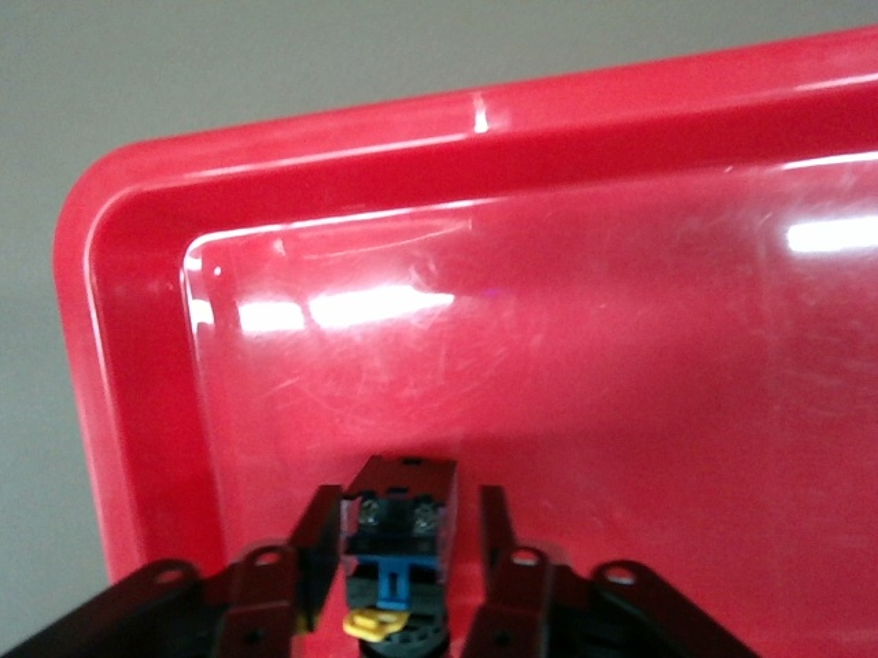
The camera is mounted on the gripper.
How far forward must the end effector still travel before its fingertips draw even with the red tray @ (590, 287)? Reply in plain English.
The remaining forward travel before the fingers are even with the red tray is 0.010 metres.
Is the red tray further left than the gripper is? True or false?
false
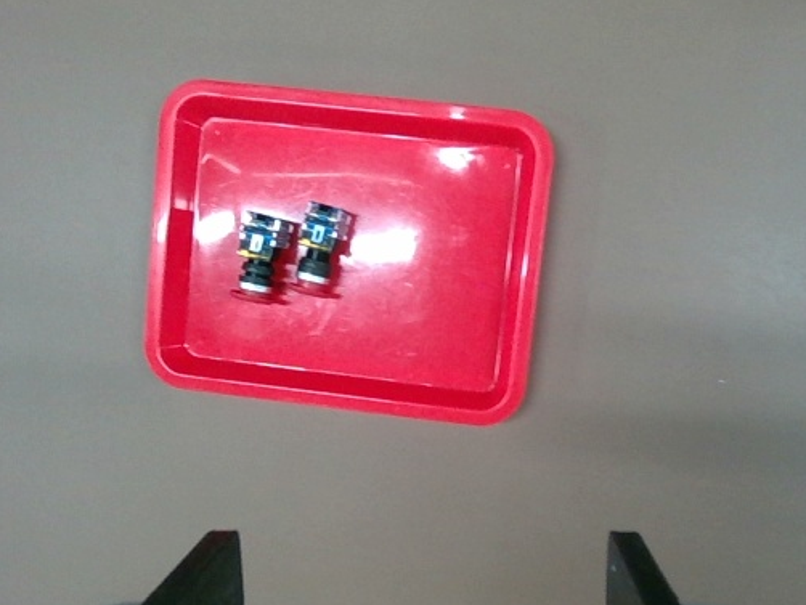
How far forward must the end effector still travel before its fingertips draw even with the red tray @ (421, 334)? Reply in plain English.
The remaining forward travel before the fingers are even with the red tray is 0.397 metres.
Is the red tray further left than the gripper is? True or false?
true
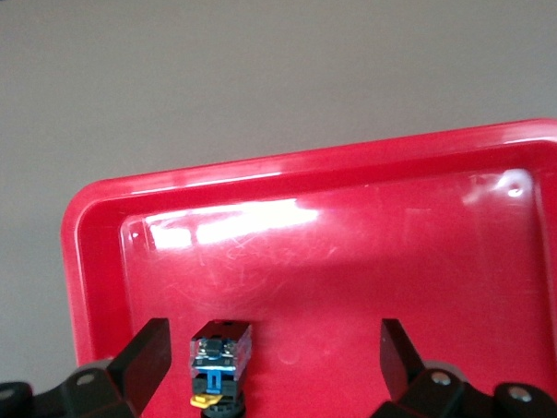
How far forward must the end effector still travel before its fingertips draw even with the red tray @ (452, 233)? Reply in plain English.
The remaining forward travel before the fingers are even with the red tray is 0.072 metres.
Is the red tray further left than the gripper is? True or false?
false
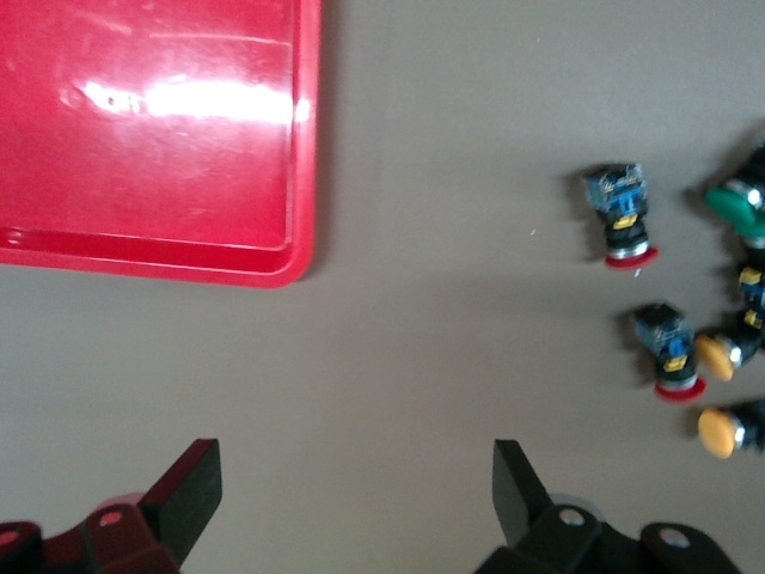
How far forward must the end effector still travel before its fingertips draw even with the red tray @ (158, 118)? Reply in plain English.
The remaining forward travel before the fingers are even with the red tray is 0.210 metres.
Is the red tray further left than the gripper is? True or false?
true
